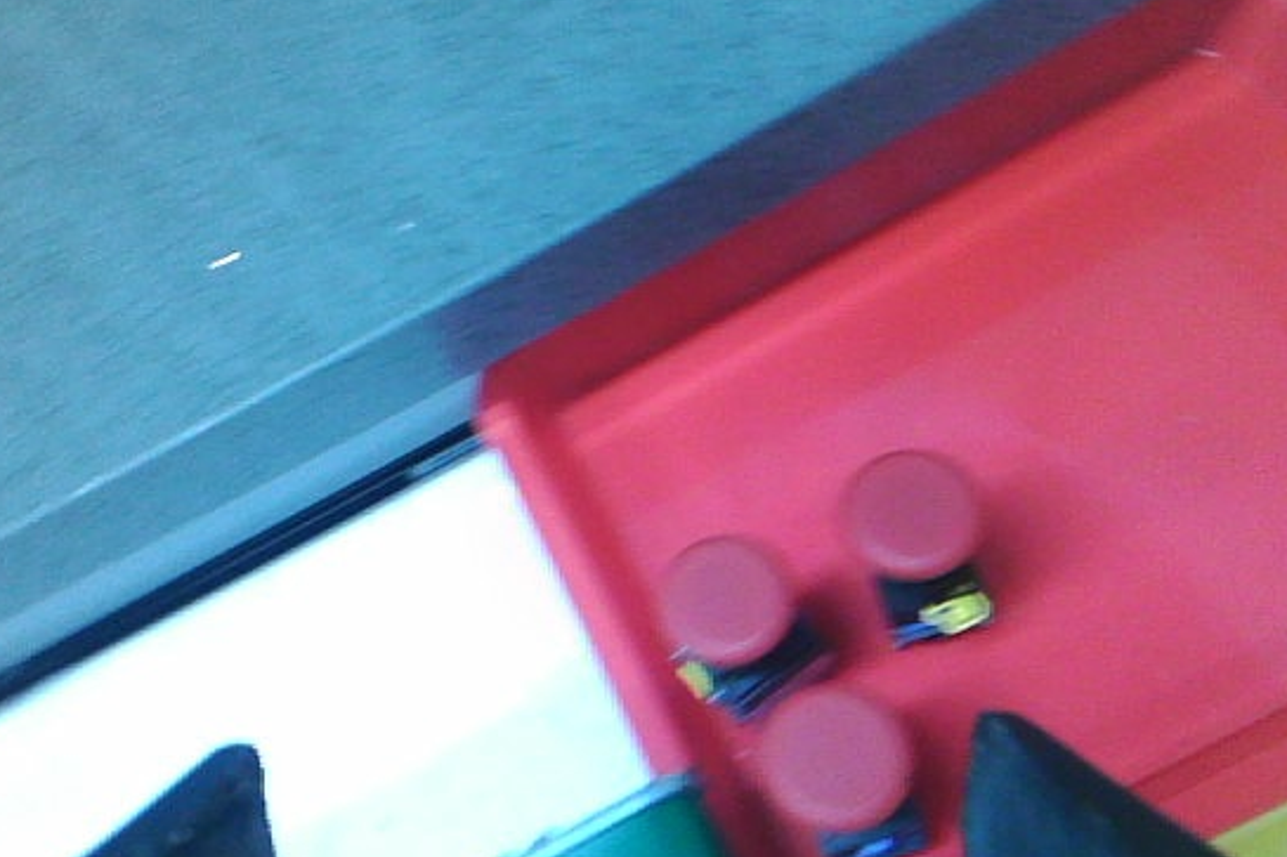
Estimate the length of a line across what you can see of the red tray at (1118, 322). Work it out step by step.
True span ≈ 23.5 cm
Opposite edges: (884, 153), (1226, 826)
Apparent span = √((1226 − 884)² + (826 − 153)²) = 755 px
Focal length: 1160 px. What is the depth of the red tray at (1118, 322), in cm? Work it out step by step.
Depth = focal length × true span / apparent span = 1160 × 23.5 / 755 = 36.1 cm
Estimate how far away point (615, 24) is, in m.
0.391
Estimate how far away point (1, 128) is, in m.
0.458
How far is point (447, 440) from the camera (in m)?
0.454
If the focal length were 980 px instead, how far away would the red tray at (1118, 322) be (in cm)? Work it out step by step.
Depth = focal length × true span / apparent span = 980 × 23.5 / 755 = 30.5 cm
